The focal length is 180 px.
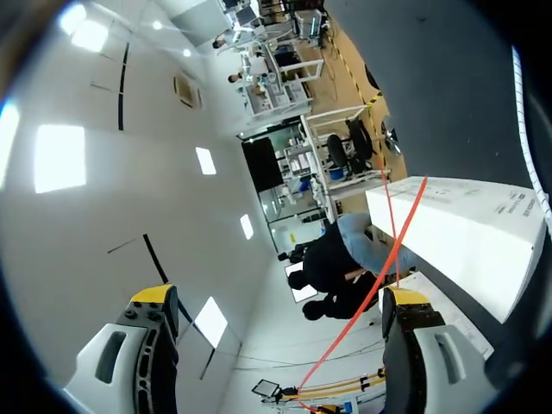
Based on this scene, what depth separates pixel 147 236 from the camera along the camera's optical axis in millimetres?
1604

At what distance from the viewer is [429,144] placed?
7.62 inches

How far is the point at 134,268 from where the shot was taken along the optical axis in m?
1.29

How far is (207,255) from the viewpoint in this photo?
8.845 ft

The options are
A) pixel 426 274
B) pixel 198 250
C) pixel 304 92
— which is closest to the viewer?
pixel 426 274

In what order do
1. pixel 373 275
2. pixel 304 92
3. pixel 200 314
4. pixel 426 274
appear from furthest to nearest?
pixel 304 92, pixel 200 314, pixel 373 275, pixel 426 274

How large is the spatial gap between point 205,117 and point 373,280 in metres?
4.63

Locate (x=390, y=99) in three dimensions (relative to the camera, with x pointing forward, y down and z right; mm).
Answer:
(245, -207, 203)

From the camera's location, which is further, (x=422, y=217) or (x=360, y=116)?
(x=360, y=116)

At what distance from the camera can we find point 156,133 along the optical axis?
79.55 inches

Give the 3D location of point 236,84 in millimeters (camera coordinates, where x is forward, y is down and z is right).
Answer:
(3819, -3293, -1147)

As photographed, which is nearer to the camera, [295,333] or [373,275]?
[373,275]

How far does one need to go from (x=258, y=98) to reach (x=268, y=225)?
3.72 m

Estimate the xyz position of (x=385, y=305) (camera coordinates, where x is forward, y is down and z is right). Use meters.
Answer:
(0.079, 0.053, 0.059)

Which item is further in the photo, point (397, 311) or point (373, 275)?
point (373, 275)

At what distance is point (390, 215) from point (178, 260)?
7.805ft

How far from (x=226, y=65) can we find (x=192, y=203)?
3.84 meters

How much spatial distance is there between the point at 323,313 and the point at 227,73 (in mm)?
5424

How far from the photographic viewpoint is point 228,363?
197.1 centimetres

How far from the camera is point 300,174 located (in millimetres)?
2010

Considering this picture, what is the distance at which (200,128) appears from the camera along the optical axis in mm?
3455

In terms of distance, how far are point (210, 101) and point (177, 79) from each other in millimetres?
1465

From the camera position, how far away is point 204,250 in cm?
266.2
